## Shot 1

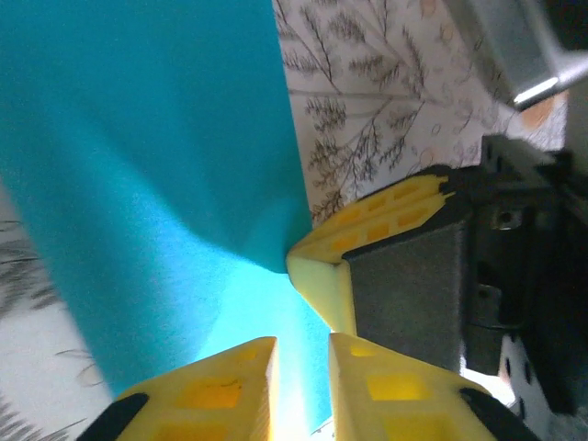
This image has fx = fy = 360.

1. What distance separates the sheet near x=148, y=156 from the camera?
11 centimeters
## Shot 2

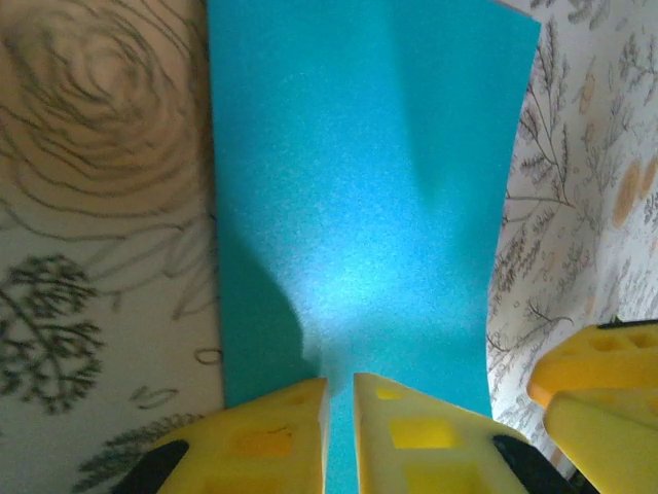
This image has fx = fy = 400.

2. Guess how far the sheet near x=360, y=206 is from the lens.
9 centimeters
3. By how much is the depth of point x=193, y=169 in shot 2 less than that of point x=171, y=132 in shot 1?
5 centimeters
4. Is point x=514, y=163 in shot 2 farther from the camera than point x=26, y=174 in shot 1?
Yep
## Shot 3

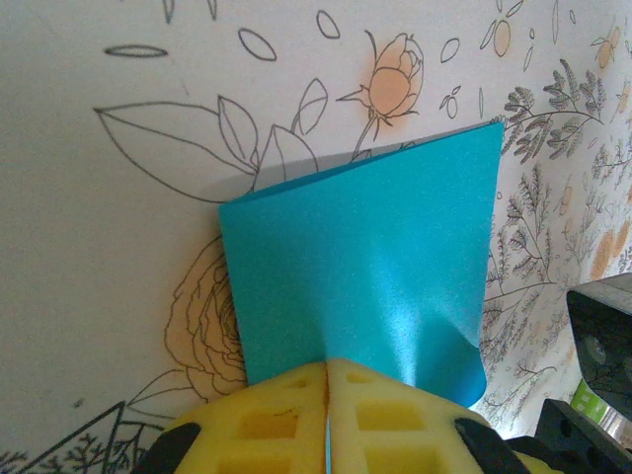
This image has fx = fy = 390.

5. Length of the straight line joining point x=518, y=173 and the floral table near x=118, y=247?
13 centimeters
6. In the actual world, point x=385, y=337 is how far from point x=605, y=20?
16 centimeters
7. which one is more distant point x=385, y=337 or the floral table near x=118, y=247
Point x=385, y=337
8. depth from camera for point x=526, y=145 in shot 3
13 centimeters
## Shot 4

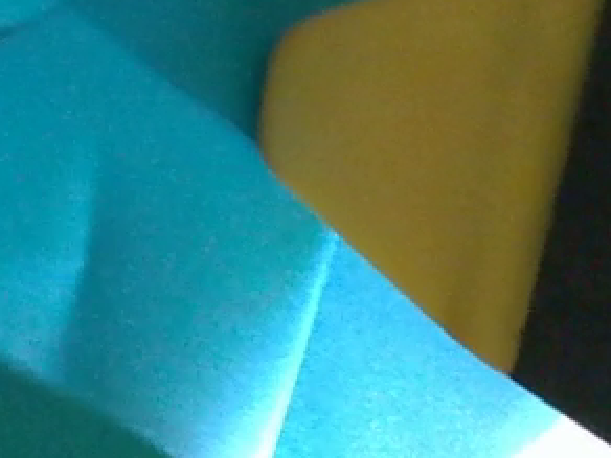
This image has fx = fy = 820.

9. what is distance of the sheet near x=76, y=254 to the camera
8 centimeters
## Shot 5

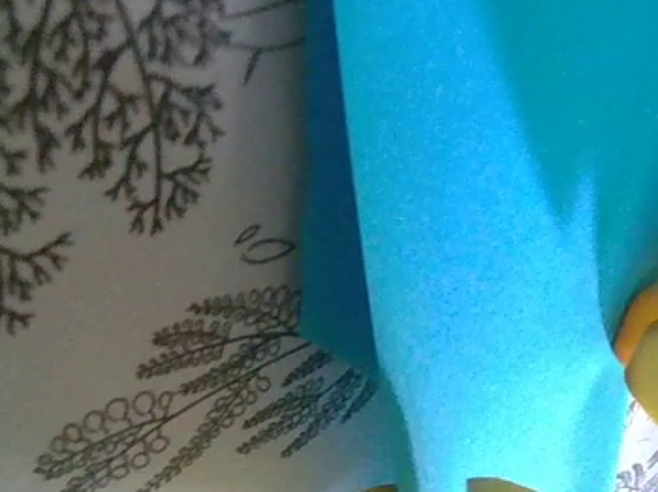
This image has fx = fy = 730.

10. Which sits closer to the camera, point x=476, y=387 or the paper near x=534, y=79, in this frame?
The paper near x=534, y=79
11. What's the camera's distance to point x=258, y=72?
7 centimeters
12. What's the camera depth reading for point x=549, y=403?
13 centimeters
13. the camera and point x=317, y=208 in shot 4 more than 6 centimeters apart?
Yep
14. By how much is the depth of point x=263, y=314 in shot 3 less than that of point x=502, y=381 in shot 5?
4 centimeters
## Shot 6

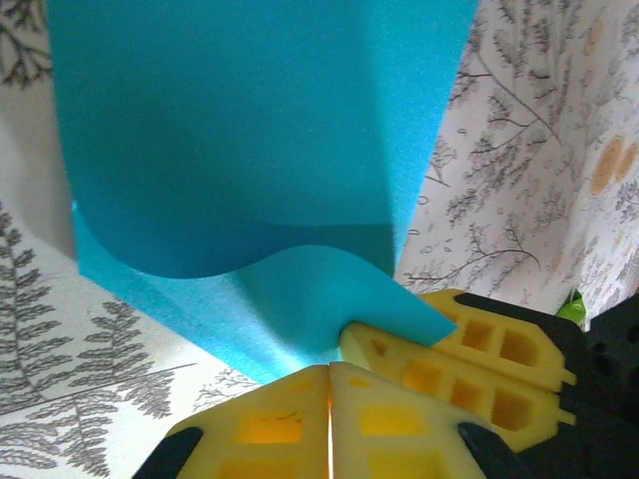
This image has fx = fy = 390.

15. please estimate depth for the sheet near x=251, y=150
9 centimeters
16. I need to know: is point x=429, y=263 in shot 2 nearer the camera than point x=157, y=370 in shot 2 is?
Nope
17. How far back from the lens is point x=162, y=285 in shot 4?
9 centimeters
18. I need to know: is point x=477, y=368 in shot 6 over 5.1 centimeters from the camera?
Yep
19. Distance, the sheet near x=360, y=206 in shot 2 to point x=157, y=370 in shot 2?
5 centimeters
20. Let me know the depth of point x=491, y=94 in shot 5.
9 centimeters
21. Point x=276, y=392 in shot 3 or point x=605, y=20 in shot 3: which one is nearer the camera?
Point x=276, y=392 in shot 3
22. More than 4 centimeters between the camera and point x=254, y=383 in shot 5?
Yep
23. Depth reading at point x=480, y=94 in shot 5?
9 centimeters
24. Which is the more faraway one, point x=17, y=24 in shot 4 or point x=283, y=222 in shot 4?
Point x=283, y=222 in shot 4
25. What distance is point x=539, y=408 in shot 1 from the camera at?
9 centimeters
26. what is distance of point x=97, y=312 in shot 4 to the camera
8 centimeters
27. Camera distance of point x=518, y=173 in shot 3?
14 centimeters
